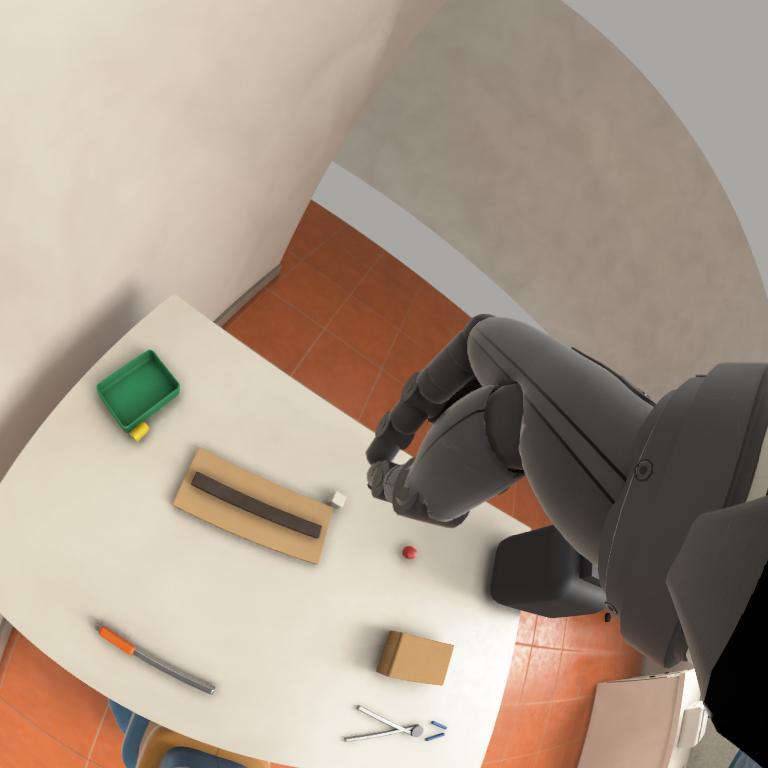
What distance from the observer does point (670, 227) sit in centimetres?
237.0

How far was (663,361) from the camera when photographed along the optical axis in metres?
3.444

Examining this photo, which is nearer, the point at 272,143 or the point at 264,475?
the point at 264,475

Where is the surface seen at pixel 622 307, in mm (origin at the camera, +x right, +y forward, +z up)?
(2889, 3239, 927)

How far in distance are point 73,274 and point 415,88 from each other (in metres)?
3.455

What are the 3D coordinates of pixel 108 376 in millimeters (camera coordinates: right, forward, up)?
(-466, 428, 13)

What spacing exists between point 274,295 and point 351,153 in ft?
7.909

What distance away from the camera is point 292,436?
1.996 feet

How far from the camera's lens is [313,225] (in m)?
2.297

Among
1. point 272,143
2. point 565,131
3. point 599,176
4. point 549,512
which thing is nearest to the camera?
point 549,512

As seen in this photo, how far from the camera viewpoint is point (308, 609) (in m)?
0.457

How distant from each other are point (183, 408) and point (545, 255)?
3.748 metres

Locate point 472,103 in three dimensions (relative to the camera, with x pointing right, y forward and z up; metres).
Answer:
(0.854, 2.329, 2.708)

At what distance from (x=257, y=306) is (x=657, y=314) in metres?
4.334

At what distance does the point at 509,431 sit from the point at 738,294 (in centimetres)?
511.4

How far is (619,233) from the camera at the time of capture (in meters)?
2.697

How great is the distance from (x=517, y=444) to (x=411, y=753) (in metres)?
0.759

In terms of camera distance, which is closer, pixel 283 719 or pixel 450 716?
pixel 283 719

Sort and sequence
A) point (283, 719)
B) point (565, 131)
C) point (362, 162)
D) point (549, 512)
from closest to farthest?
point (549, 512), point (283, 719), point (565, 131), point (362, 162)

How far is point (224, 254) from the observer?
1.038 m

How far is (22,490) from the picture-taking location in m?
0.275

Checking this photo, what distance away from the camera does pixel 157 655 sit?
0.289 metres

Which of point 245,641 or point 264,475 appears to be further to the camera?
point 264,475
